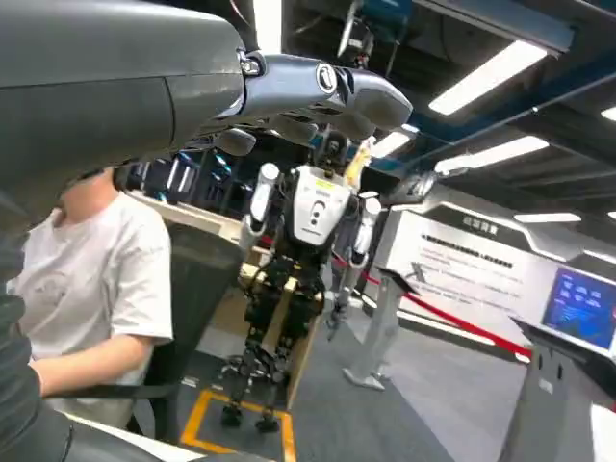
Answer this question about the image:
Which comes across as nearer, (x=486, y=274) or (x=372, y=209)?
(x=372, y=209)

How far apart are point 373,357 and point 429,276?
2.044 meters

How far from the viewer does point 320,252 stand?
186.8 cm

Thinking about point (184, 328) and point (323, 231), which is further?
point (323, 231)

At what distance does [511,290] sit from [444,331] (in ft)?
2.958

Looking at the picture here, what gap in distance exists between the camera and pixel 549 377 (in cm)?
121.0

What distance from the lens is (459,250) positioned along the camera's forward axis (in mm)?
4713

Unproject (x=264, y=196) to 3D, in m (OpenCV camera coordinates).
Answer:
(-0.183, -0.143, 1.729)

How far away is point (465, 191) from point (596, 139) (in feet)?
5.369

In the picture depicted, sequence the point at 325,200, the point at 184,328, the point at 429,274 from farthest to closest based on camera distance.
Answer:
the point at 429,274 → the point at 325,200 → the point at 184,328

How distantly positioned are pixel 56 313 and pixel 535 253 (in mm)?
5018

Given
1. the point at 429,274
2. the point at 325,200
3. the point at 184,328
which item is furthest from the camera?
the point at 429,274

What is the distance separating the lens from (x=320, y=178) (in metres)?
1.784

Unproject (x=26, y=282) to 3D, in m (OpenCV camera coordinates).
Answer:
(-0.536, 0.098, 0.777)

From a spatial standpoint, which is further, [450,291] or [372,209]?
[450,291]

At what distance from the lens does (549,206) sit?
15.513 ft

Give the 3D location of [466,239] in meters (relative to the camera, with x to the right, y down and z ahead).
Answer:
(1.816, 0.094, 4.724)

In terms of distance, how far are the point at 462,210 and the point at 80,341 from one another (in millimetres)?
4539

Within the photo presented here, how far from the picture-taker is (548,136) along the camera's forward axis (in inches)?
124.38

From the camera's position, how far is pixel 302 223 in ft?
5.832

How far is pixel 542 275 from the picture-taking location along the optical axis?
4.730 metres

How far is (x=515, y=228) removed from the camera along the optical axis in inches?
187.16

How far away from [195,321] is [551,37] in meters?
2.074
